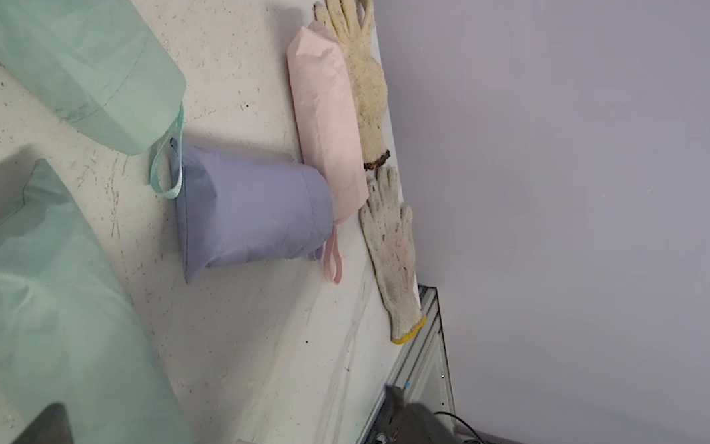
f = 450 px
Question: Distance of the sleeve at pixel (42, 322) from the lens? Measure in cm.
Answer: 17.4 centimeters

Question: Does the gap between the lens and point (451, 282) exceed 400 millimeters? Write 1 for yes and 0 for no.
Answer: 1

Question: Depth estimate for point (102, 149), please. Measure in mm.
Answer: 237 millimeters

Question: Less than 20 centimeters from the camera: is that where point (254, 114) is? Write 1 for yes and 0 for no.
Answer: 0

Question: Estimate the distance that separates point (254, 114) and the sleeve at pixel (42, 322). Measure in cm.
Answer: 23.9 centimeters

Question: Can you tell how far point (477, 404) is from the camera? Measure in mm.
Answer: 887 millimeters

